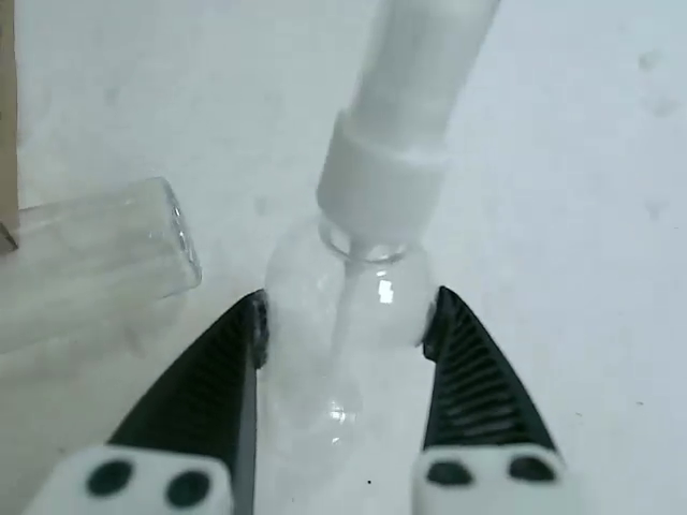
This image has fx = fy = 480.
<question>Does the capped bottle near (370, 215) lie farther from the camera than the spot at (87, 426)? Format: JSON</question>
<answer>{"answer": false}</answer>
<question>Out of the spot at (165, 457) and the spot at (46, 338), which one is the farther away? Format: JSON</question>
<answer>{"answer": "spot at (46, 338)"}</answer>
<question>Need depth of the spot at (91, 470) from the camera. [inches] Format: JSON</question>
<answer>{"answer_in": 2.8}</answer>
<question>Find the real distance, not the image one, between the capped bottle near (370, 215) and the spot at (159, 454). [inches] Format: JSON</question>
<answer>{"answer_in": 2.3}</answer>
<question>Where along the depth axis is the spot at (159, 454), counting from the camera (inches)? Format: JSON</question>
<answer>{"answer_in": 3.0}</answer>
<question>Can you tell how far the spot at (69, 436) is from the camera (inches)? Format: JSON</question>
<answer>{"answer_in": 6.7}</answer>
